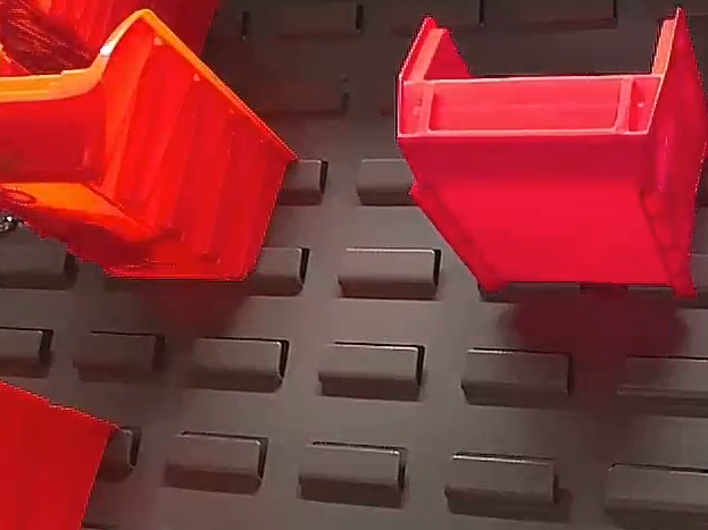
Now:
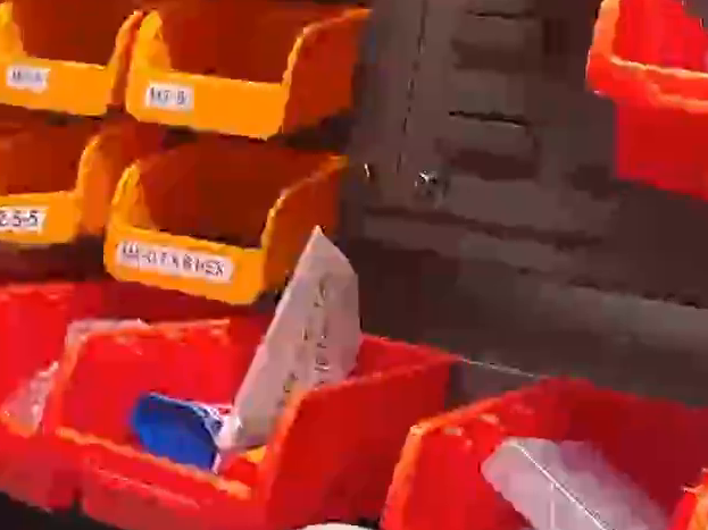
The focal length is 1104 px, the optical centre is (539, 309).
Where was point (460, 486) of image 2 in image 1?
out of view
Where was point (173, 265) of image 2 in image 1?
out of view
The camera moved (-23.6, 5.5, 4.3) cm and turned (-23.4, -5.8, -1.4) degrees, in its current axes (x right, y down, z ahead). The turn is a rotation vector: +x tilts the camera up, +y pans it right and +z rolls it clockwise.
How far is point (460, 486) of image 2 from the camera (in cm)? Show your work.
In image 1: out of view, so can't triangulate
Estimated depth ≈ 38.7 cm
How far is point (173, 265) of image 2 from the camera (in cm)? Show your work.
In image 1: out of view, so can't triangulate
Estimated depth ≈ 51.4 cm
